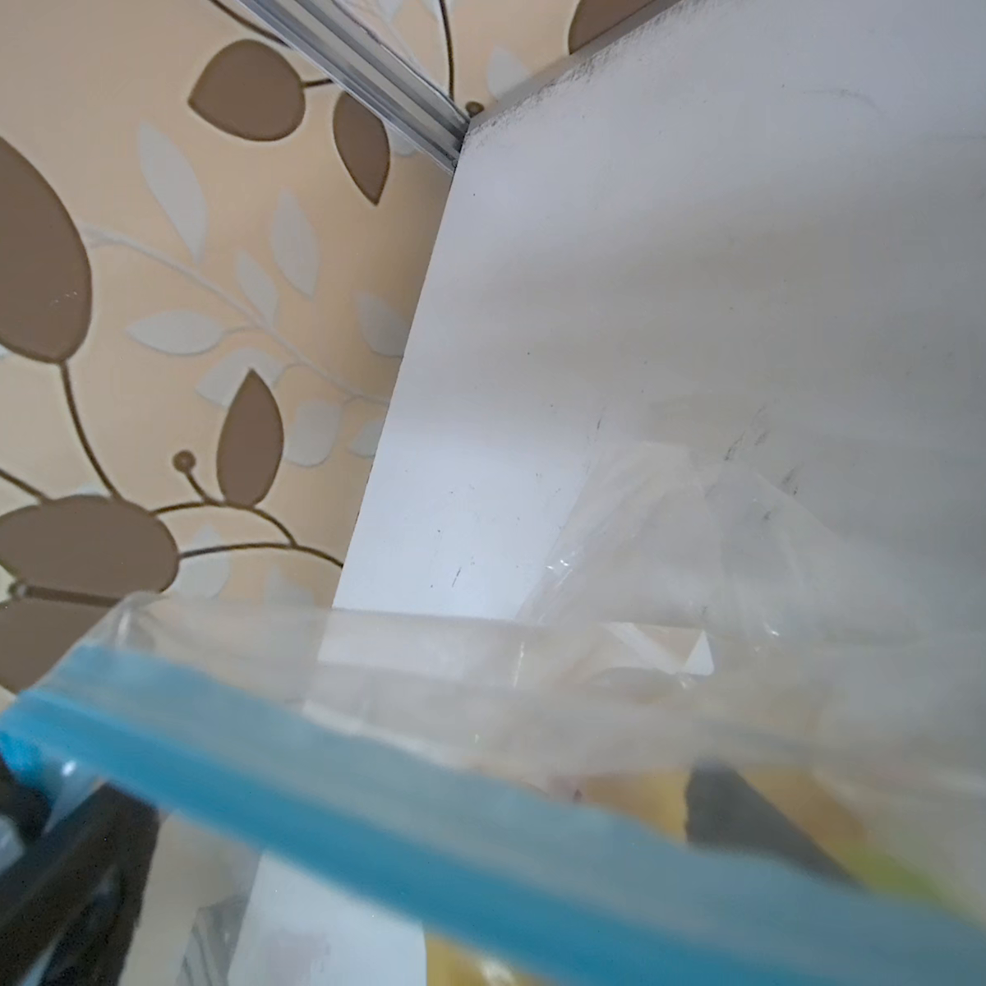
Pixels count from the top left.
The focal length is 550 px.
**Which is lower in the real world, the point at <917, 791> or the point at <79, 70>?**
point at <917, 791>

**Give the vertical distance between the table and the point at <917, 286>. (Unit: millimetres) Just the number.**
0

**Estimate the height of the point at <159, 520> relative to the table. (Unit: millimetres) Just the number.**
135

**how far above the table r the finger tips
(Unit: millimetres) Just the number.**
166

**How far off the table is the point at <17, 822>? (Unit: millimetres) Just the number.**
220

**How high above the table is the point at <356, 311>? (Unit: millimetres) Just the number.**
21

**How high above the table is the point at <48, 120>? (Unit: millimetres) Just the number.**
281

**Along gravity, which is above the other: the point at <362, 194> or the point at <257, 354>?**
point at <257, 354>

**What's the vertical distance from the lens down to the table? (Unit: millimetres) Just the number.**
232

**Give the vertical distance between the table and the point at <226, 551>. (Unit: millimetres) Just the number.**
75

